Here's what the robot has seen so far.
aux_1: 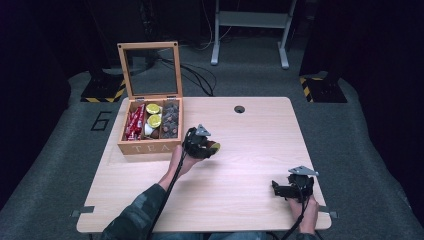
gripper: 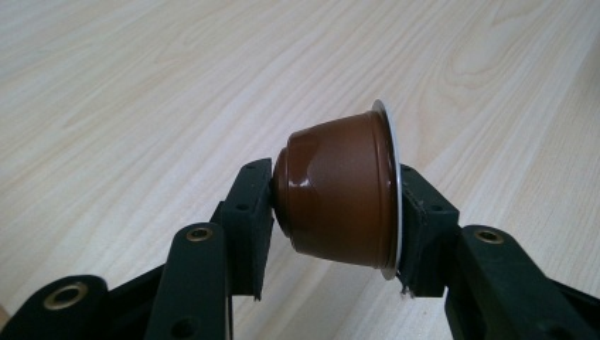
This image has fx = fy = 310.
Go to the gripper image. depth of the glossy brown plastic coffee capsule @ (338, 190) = 3.3 inches
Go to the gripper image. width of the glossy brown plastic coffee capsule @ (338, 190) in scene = 1.4 inches
